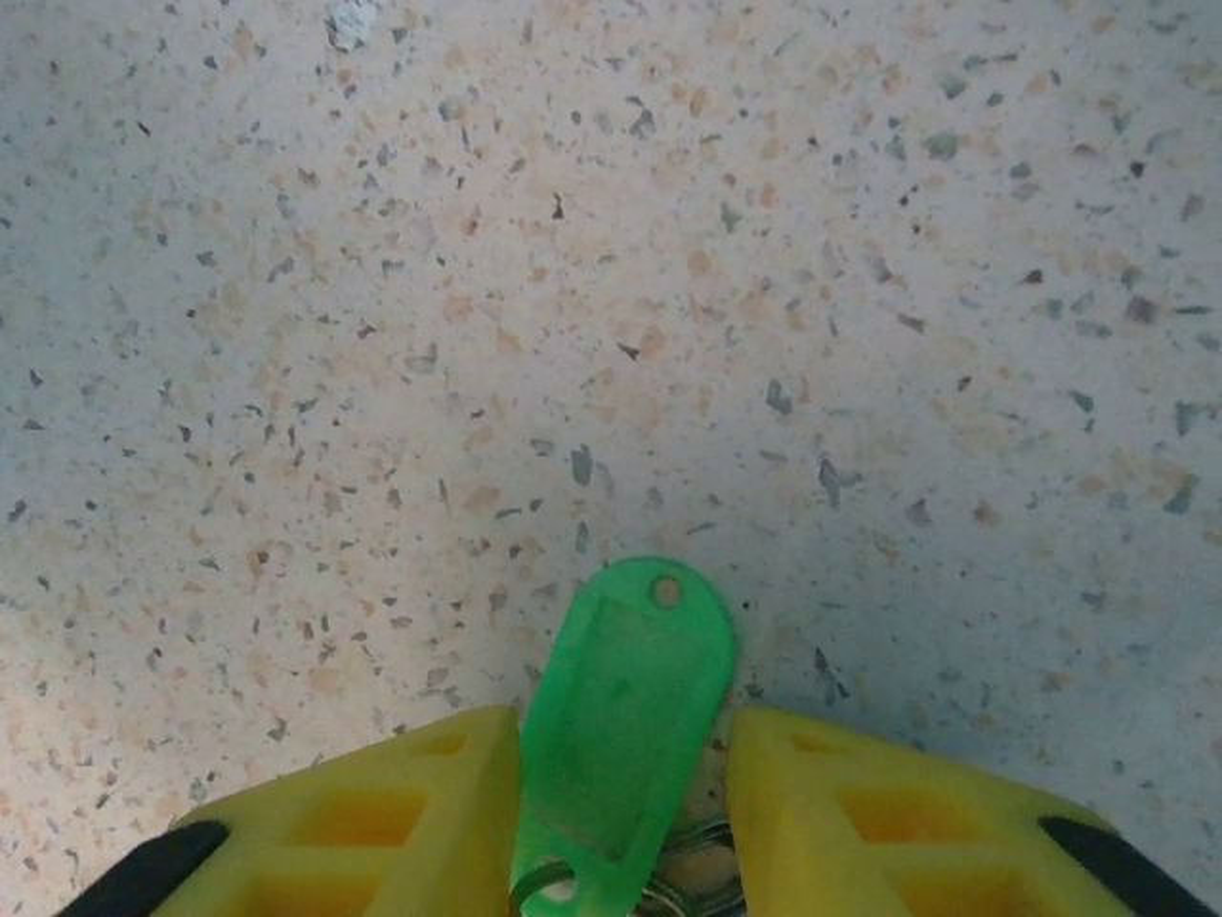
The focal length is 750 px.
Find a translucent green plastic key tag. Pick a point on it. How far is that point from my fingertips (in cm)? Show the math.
Where the fingertips would meet: pixel (624, 744), depth ≈ 9.3 cm
Translucent green plastic key tag: pixel (638, 673), depth ≈ 9.6 cm
Ahead = object depth - fingertip depth = 9.6 - 9.3 = 0.3 cm
Right of the fingertips ≈ 0.2 cm
Down from the fingertips ≈ -0.8 cm
Distance = sqrt(ahead^2 + right^2 + down^2) = sqrt(0.3^2 + 0.2^2 + (-0.8)^2) = 0.9 cm
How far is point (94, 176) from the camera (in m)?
0.118
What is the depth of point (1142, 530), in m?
0.082
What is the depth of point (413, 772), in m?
0.073
